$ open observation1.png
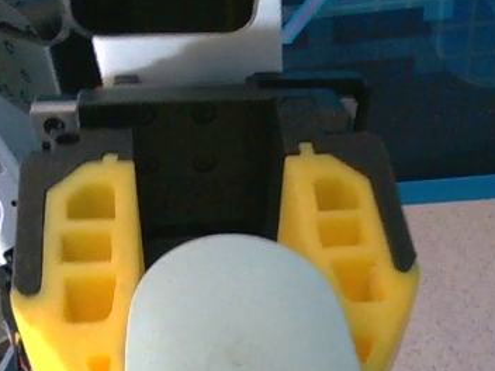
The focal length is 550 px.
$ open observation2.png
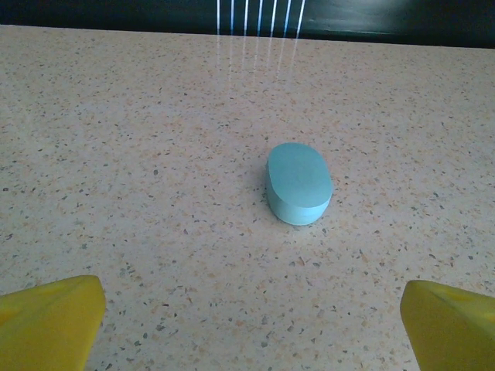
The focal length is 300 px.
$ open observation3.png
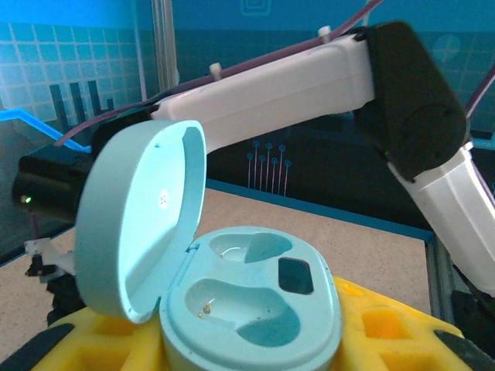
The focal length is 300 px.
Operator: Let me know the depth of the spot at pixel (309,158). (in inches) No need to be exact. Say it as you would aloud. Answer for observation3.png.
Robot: Thirty inches.
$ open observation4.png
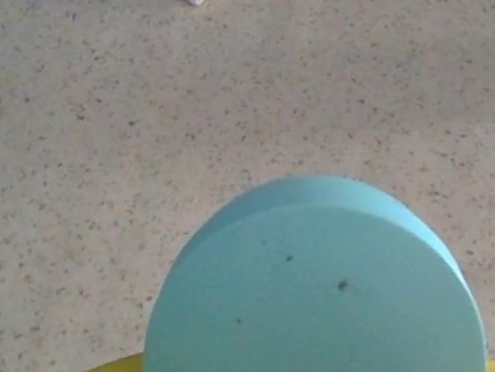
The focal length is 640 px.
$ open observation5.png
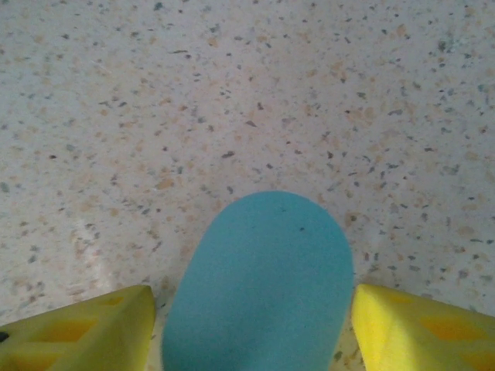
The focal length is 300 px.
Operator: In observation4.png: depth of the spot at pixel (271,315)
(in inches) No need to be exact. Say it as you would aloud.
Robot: Three inches.
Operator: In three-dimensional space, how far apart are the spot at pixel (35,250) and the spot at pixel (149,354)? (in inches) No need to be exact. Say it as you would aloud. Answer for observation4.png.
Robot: Twelve inches.
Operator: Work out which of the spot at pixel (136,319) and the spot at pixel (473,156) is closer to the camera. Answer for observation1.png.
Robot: The spot at pixel (136,319).
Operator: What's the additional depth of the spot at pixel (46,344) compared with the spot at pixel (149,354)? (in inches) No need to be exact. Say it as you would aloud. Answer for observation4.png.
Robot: Ten inches.
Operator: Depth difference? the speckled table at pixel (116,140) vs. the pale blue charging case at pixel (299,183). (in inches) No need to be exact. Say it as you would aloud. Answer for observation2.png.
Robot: Two inches.
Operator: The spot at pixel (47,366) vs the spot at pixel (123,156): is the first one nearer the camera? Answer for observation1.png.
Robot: Yes.
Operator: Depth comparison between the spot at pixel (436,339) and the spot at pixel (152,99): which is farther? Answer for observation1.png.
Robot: The spot at pixel (436,339).
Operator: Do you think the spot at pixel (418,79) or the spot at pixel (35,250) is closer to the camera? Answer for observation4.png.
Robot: The spot at pixel (35,250).
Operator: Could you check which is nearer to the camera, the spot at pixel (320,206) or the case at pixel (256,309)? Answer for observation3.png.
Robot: The case at pixel (256,309).
